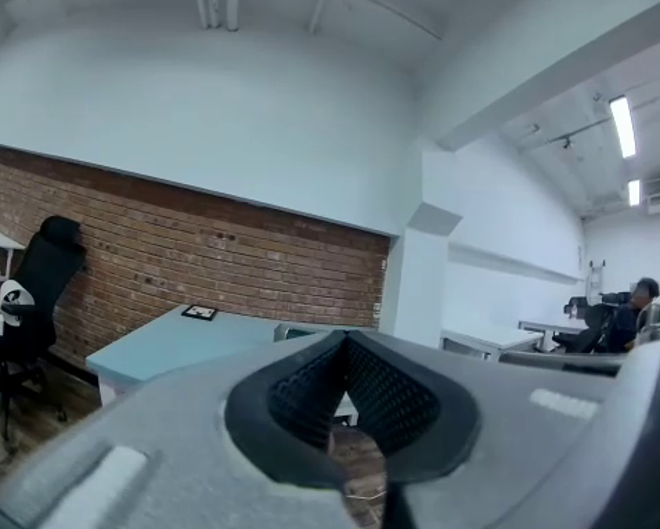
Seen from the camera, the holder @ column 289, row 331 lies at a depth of 835mm.
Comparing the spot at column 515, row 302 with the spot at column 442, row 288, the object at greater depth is the spot at column 515, row 302.
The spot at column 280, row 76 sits 1133mm from the camera.
